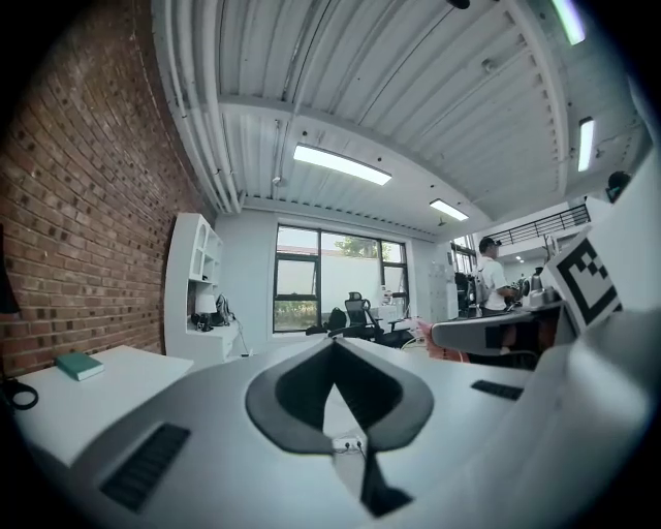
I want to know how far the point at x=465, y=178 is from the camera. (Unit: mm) ~1861 millimetres
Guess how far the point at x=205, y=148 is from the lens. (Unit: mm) ~1026 millimetres
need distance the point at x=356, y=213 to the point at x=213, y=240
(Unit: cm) ~276.2 centimetres
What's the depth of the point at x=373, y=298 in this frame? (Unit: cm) ~374.0 centimetres
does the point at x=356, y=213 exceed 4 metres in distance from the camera No
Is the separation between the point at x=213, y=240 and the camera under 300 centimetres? Yes
